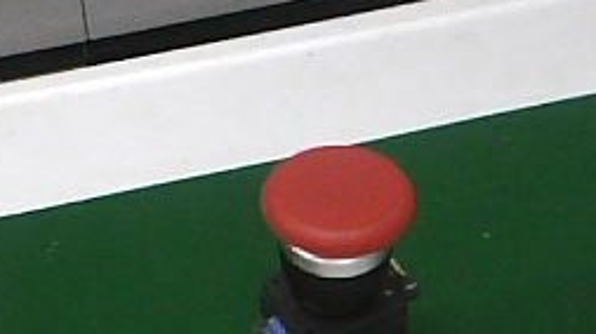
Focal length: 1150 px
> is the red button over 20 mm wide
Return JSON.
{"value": true}
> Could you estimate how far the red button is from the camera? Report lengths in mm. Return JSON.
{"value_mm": 282}
